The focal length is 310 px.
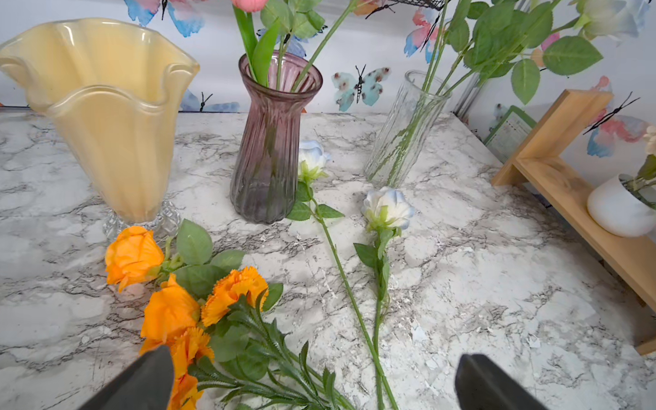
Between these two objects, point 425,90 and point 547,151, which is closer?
point 425,90

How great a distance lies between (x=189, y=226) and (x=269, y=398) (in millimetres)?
205

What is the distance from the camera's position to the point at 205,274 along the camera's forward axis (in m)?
0.36

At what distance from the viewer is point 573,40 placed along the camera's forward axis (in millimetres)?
355

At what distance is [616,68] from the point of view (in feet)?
2.06

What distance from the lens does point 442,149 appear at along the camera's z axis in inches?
29.15

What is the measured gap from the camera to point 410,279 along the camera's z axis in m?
0.48

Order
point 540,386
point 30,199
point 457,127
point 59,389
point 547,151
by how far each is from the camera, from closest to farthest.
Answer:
point 59,389
point 30,199
point 540,386
point 547,151
point 457,127

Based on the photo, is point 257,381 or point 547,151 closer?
point 257,381

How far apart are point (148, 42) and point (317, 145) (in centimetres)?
27.6

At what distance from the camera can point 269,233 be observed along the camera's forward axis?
460 millimetres

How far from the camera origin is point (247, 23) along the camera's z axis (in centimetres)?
29.6

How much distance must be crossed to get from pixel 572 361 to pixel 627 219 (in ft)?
0.83

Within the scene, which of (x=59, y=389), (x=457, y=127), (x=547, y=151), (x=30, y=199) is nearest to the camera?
(x=59, y=389)

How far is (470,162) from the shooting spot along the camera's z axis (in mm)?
737

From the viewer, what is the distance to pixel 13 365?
28.8 cm

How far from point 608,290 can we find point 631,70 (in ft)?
1.30

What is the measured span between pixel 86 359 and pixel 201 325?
0.12 meters

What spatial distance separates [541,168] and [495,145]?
0.21 meters

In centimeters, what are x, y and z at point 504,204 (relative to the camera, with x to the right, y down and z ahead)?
(36.9, -0.3, 66.7)

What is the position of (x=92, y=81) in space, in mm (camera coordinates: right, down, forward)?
(-242, -119, 299)

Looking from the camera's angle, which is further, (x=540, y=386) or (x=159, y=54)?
(x=540, y=386)

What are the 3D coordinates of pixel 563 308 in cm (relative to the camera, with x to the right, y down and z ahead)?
(38.4, 15.8, 52.9)
